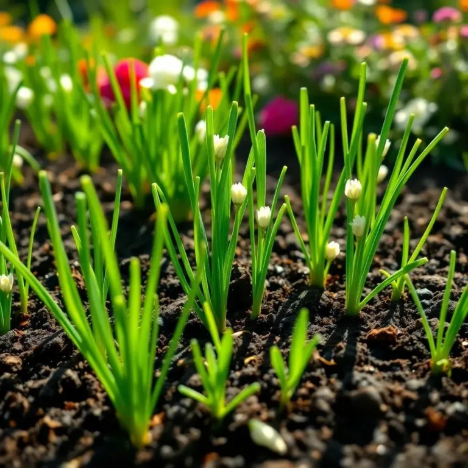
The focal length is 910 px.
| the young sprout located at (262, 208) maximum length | 183 millimetres. |
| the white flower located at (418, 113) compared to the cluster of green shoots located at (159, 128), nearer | The cluster of green shoots. |
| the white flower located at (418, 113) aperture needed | 43 millimetres. |
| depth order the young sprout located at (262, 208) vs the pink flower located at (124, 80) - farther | The pink flower. |
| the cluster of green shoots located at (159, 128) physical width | 146 millimetres. |
